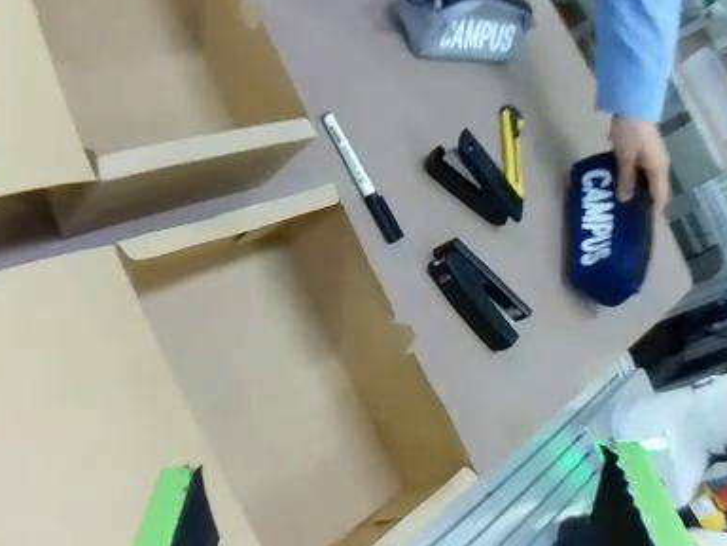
Does the camera see the point at (224, 412) at a greater distance than the point at (89, 518)?
yep
Which is the more faraway one, the point at (514, 23) or the point at (124, 317)?
point at (514, 23)
depth of the point at (430, 419)
I need it in cm. Number only.
50.4
